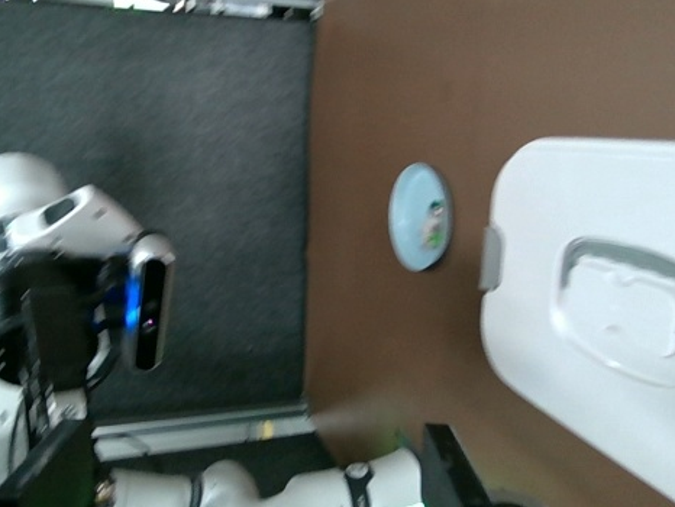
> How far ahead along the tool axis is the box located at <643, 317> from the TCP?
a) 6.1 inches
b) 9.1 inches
b) 9.1 inches
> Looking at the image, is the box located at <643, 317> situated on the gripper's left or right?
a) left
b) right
b) right
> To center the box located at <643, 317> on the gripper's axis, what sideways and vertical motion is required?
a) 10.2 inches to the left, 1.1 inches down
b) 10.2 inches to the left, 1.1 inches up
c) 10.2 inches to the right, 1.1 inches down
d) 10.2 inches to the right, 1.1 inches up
c) 10.2 inches to the right, 1.1 inches down
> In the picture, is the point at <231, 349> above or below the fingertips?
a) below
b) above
b) above
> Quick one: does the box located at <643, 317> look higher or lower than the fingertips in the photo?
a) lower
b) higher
b) higher
